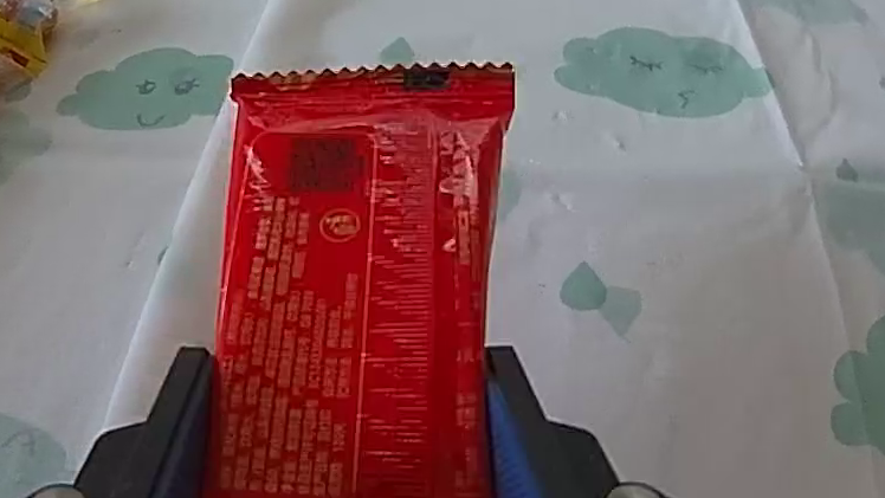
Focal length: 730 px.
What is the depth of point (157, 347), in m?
0.170
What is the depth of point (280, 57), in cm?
24.3
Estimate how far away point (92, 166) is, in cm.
22.1
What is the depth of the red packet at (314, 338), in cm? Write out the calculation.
Real span ≈ 4.3 cm
Endpoints: (215, 338), (484, 338)
Span in pixels = 484 − 215 = 269 px
Depth = focal length × real span / span in pixels = 730 × 4.3 / 269 = 11.7 cm
